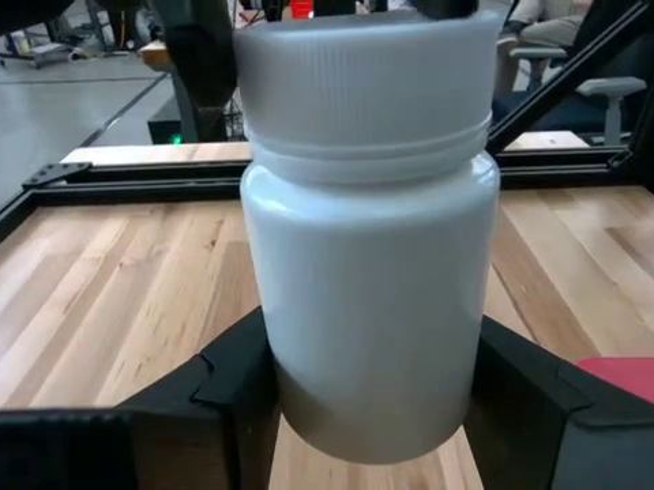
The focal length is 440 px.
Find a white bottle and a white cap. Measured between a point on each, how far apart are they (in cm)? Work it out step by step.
White bottle: pixel (371, 183), depth ~ 5.3 cm
White cap: pixel (367, 86), depth ~ 4.7 cm
Difference in the image plane ~ 1.0 cm
Depth difference = 5.3 - 4.7 = 0.6 cm
Straight-line distance = sqrt(difference in the image plane**2 + depth difference**2) = sqrt(1.0**2 + 0.6**2) = 1.2 cm
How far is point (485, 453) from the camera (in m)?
0.08
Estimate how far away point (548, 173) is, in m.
0.53
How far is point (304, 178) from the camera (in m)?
0.06
